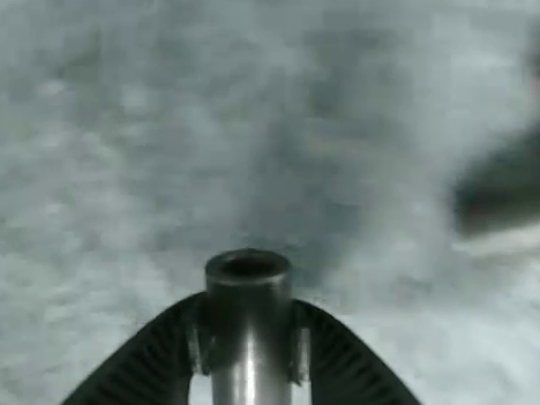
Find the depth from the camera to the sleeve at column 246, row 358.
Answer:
4.3 inches
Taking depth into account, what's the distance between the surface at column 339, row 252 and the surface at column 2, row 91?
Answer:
3.4 inches
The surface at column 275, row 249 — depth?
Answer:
5.1 inches
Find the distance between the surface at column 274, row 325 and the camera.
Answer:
4.3 inches
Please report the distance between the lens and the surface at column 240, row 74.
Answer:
4.7 inches
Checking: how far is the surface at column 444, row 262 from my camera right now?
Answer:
5.2 inches
